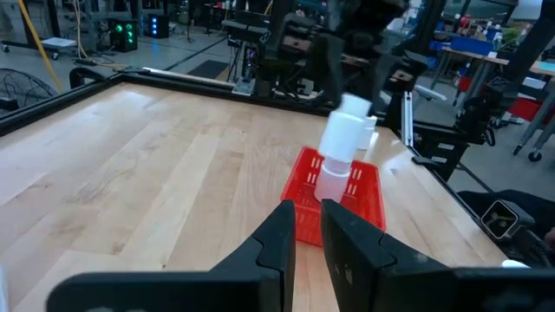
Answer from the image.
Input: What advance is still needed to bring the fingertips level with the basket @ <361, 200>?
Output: 0.256 metres.
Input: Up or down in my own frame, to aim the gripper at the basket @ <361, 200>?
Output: Down.
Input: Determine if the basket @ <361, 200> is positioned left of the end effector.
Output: No.
